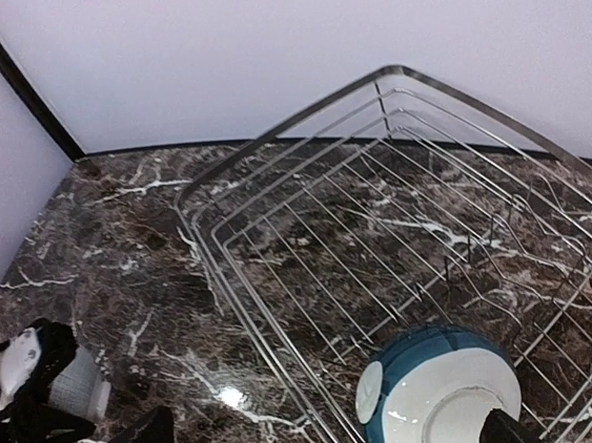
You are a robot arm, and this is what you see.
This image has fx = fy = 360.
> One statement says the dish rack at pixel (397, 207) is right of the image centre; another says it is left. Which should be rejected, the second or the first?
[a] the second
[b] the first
[a] the second
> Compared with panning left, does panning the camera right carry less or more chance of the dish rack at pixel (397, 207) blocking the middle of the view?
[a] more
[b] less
[a] more
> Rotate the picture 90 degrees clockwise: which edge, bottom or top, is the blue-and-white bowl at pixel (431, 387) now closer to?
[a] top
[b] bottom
[b] bottom
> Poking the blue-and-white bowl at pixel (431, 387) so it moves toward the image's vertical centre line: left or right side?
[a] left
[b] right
[b] right
